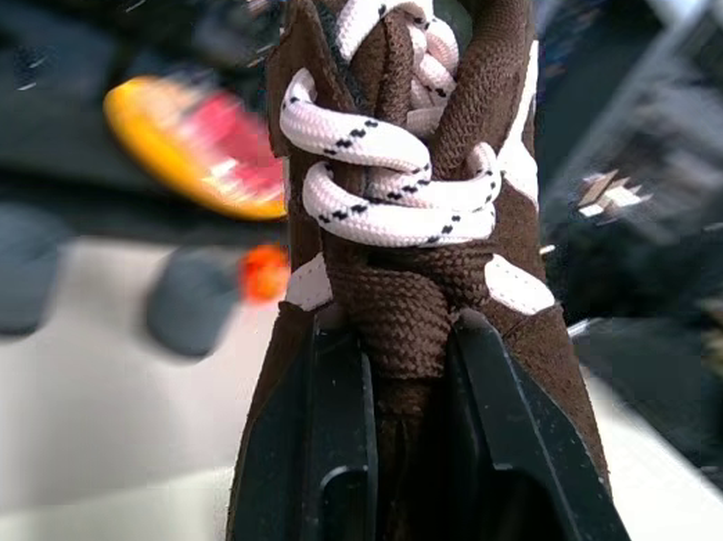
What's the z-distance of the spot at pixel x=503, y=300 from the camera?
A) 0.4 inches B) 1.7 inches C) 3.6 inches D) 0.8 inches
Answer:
C)
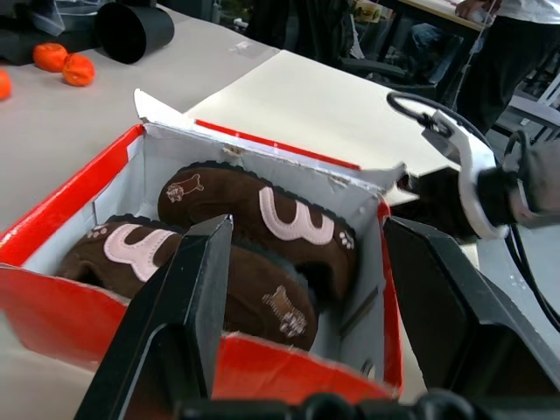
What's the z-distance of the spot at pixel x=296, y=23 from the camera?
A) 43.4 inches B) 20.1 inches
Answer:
A)
